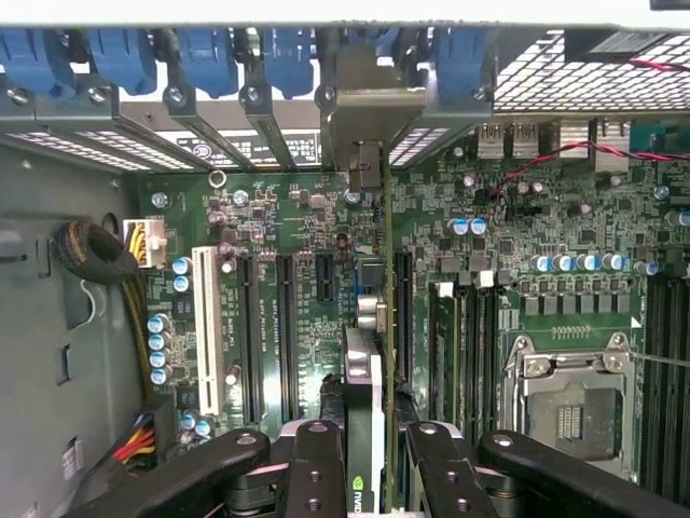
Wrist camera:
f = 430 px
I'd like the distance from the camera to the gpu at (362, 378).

14 cm

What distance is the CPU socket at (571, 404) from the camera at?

24 cm

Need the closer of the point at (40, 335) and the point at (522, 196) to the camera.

the point at (40, 335)

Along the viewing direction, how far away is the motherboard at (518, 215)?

22 cm

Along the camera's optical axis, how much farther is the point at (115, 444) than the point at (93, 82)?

8 cm

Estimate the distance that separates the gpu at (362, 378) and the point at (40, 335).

12 cm

